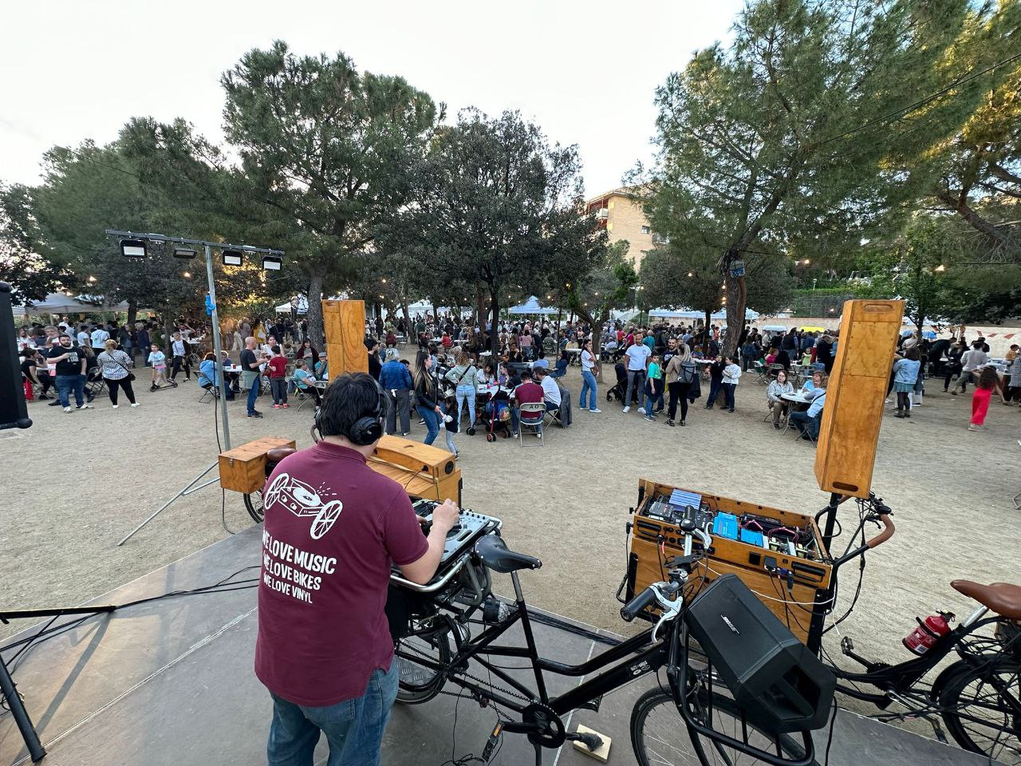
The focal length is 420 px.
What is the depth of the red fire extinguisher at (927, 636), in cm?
251.6
